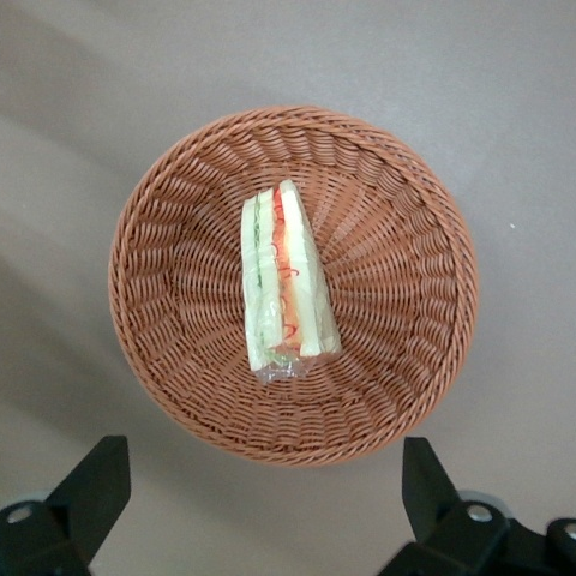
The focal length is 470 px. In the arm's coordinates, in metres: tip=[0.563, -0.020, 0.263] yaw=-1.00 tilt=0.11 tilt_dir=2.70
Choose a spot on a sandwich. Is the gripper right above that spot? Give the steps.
Sandwich: at (285, 282)
Going straight down, the gripper lands at: (305, 326)
Gap right in the picture ≈ -0.016 m
Gap up in the picture ≈ 0.023 m
Picture right, in the arm's axes = (cos(yaw), sin(yaw)) = (cos(-1.00), sin(-1.00)) = (0.540, -0.841)
Picture up, in the arm's axes = (-sin(yaw), cos(yaw)) = (0.841, 0.540)
Move = gap right × picture right + gap up × picture up = -0.016 × (0.540, -0.841) + 0.023 × (0.841, 0.540) = (0.011, 0.026) m
Goal = tip + move = (0.563, -0.020) + (0.011, 0.026) = (0.574, 0.006) m
Length of the move = √(0.011² + 0.026²) = 0.028 m
Lined up (within 0.02 m)? 0.028 ≥ 0.02, so no
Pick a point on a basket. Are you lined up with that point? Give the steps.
Basket: at (397, 360)
Going straight down, the gripper lands at: (305, 326)
Gap right in the picture ≈ 0.072 m
Gap up in the picture ≈ -0.064 m
Picture right, in the arm's axes = (cos(yaw), sin(yaw)) = (cos(-1.00), sin(-1.00)) = (0.540, -0.841)
Picture up, in the arm's axes = (-sin(yaw), cos(yaw)) = (0.841, 0.540)
Move = gap right × picture right + gap up × picture up = 0.072 × (0.540, -0.841) + (-0.064) × (0.841, 0.540) = (-0.015, -0.095) m
Goal = tip + move = (0.563, -0.020) + (-0.015, -0.095) = (0.548, -0.115) m
Length of the move = √((-0.015)² + (-0.095)²) = 0.096 m
Lined up (within 0.02 m)? 0.096 ≥ 0.02, so no
